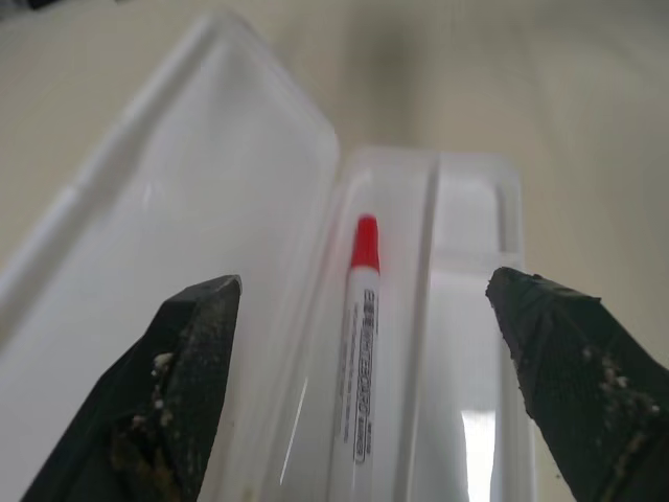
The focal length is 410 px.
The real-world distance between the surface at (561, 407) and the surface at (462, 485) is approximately 0.086 meters.
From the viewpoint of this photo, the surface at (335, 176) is 0.219 meters away.
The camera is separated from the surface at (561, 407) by 0.072 meters.
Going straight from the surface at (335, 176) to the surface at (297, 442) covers 0.131 meters.
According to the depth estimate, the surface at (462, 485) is 0.139 meters from the camera.
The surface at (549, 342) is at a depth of 0.076 meters.
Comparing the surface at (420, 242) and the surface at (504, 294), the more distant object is the surface at (420, 242).
